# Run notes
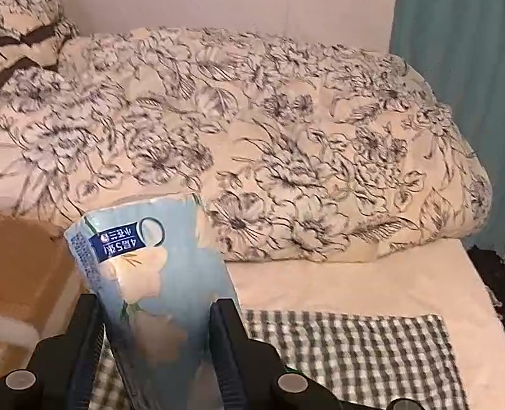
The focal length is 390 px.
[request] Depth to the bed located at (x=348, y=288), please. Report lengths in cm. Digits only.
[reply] 58.6
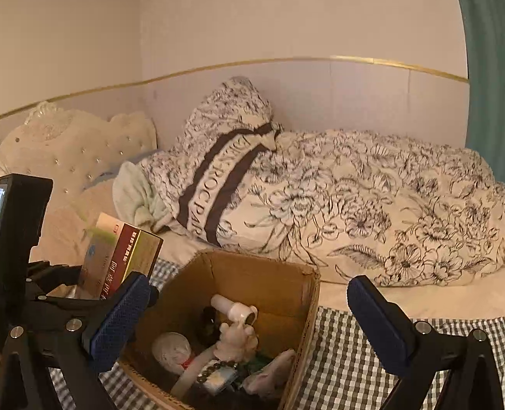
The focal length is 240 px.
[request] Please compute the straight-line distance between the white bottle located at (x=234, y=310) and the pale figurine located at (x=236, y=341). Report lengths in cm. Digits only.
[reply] 9.0
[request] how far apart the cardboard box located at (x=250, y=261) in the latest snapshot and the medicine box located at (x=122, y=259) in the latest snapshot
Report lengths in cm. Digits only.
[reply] 26.5
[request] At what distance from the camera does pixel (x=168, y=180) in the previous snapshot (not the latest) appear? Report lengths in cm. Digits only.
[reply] 55.4
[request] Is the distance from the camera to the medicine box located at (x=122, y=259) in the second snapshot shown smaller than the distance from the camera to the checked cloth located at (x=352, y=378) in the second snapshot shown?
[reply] yes
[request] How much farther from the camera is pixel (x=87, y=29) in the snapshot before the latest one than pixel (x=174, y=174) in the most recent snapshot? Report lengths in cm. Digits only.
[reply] 45.6
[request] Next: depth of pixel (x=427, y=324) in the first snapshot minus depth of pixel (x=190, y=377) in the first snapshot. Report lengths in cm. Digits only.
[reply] 39.4
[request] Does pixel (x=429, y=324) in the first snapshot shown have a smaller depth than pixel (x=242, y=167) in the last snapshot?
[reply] yes
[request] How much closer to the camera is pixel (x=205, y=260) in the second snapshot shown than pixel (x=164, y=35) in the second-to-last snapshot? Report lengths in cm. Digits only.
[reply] 30.9
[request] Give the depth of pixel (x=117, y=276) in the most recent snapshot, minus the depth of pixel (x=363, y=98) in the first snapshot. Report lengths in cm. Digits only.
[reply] -55.2
